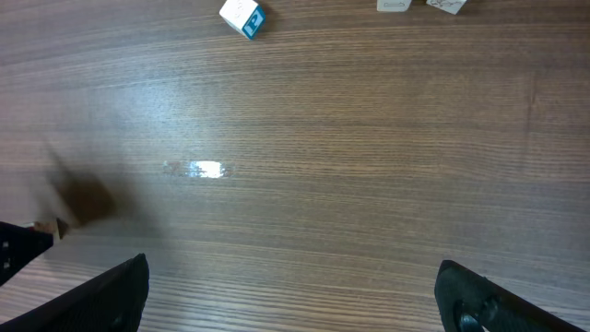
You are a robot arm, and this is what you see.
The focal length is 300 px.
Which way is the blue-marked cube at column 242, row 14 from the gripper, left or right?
left
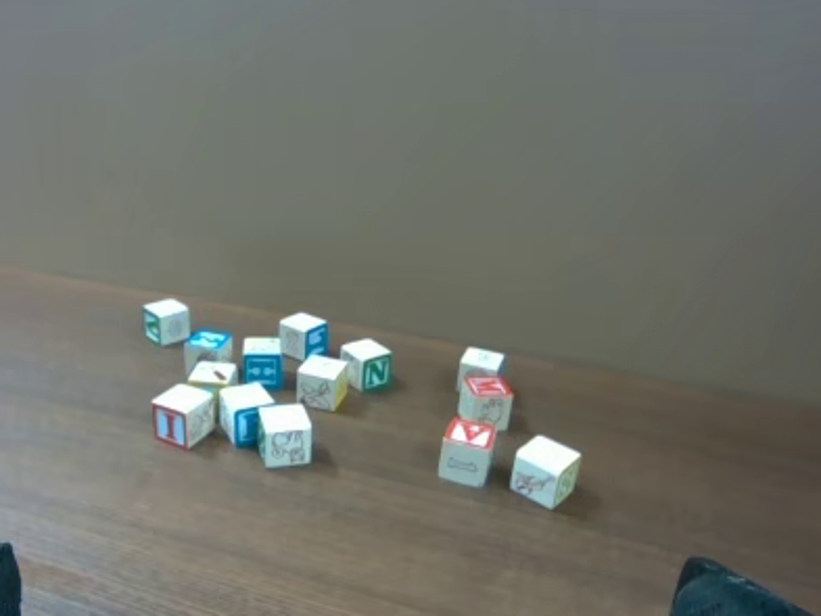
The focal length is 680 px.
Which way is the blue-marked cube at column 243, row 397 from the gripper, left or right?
left
